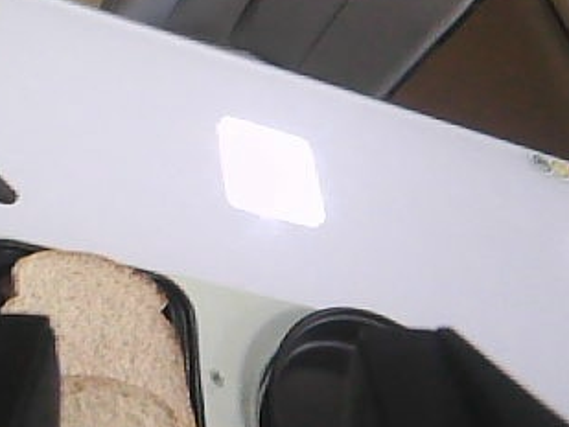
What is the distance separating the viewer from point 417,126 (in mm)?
921

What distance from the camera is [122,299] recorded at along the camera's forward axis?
0.492 m

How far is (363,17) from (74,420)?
0.997 m

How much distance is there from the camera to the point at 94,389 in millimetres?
423

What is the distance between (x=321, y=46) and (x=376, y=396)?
4.242 ft

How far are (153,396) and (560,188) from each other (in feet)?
2.235

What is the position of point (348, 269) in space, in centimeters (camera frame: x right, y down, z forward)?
(5.1, 4.4, 72.8)

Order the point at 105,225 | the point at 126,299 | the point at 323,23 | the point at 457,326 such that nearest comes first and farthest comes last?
the point at 126,299 → the point at 105,225 → the point at 457,326 → the point at 323,23

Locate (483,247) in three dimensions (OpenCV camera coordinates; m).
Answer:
(0.183, 0.031, 0.856)

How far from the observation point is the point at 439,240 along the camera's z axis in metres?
0.823

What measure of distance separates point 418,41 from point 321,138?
528 millimetres

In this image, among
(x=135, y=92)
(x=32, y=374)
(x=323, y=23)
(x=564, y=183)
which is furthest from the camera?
(x=323, y=23)

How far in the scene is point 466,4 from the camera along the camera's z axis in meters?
1.252

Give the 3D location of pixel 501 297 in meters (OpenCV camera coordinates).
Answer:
(0.191, 0.073, 0.823)

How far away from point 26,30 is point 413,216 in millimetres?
373

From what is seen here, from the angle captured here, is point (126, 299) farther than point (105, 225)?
No

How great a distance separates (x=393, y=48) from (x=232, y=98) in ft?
1.915

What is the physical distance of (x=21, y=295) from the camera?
45.9 centimetres

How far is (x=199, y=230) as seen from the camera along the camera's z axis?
65.9 cm

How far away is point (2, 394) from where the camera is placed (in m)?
0.092

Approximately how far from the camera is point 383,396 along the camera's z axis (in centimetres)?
9.9

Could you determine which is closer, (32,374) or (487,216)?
(32,374)

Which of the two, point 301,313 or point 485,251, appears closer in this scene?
point 301,313
